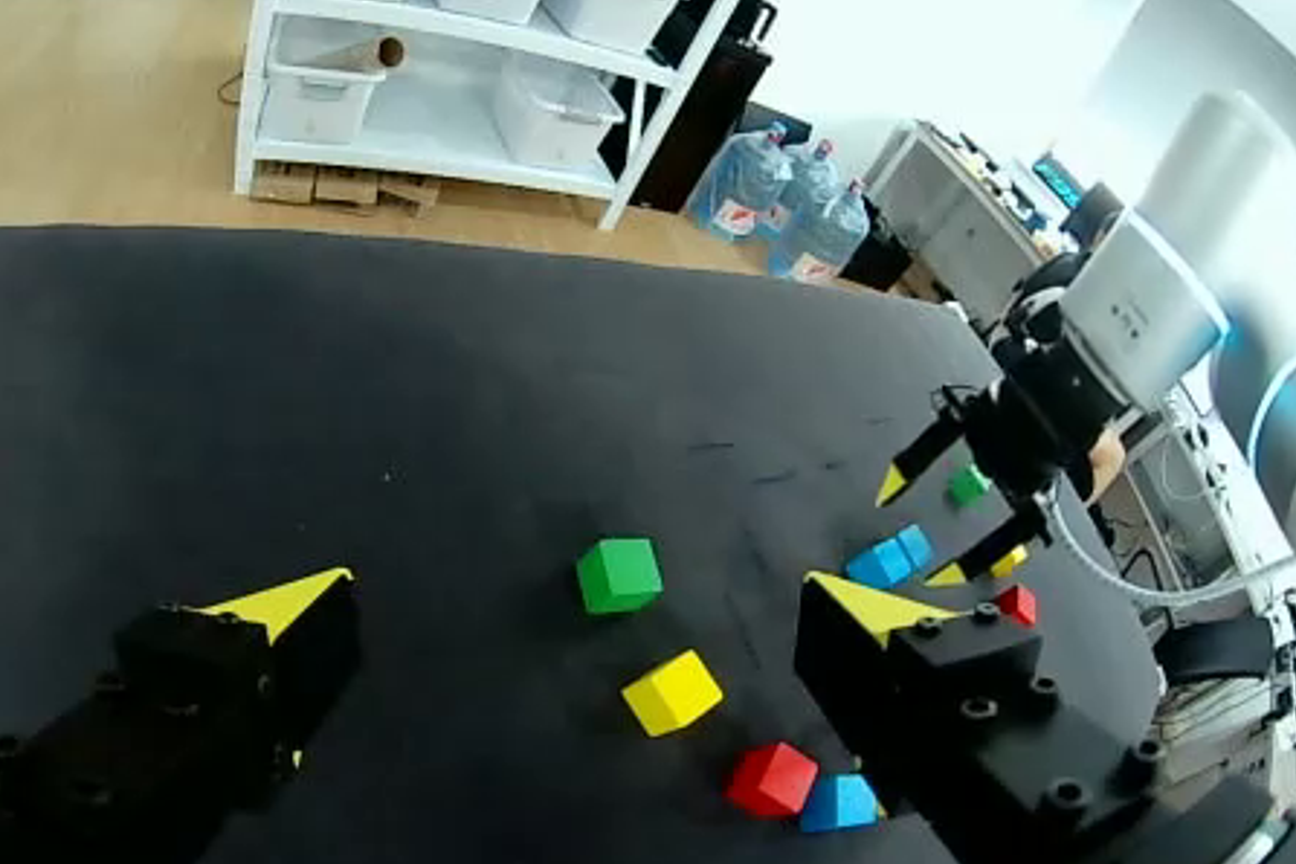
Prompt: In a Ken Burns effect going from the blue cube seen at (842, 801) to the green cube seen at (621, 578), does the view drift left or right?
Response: left

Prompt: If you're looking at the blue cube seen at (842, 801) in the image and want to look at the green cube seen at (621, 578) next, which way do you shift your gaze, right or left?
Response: left

